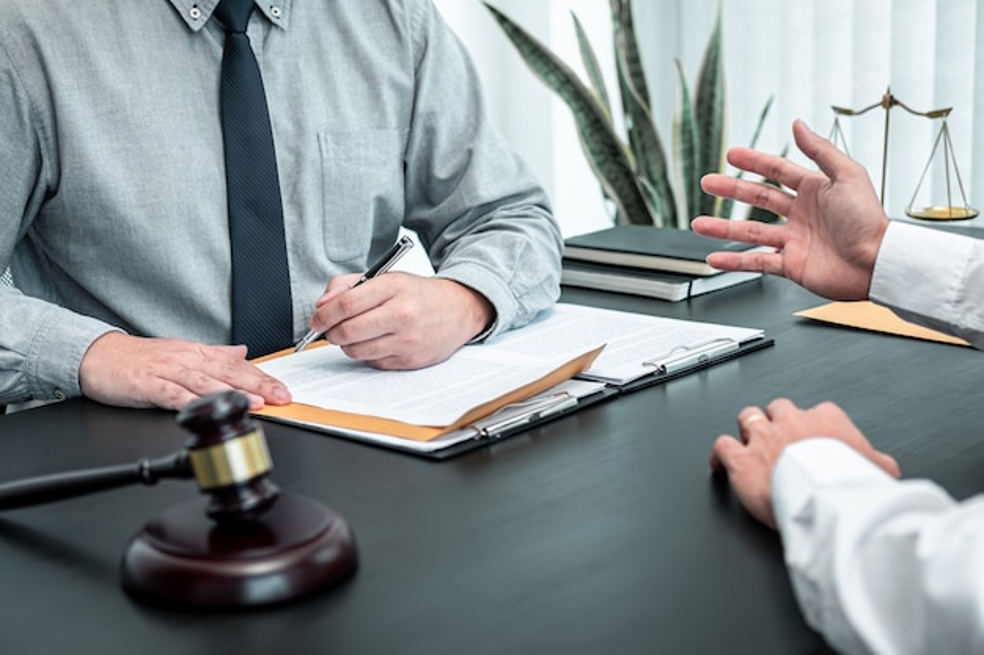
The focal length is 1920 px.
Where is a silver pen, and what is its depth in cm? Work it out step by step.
Position in the image: (367, 277)
Edge pixels: (294, 351), (409, 237)
Span in pixels = √((409 - 294)² + (351 - 237)²) = 162 px
Physical span ≈ 12.2 cm
Depth = focal length × physical span / span in pixels = 1920 × 12.2 / 162 = 144.6 cm
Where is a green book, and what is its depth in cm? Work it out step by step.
Position in the image: (649, 248)
Edge pixels: (565, 245), (756, 247)
Span in pixels = √((756 - 565)² + (247 - 245)²) = 191 px
Physical span ≈ 17.0 cm
Depth = focal length × physical span / span in pixels = 1920 × 17.0 / 191 = 170.9 cm
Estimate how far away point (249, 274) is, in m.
1.590
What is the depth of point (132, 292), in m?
1.580
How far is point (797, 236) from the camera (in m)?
1.415
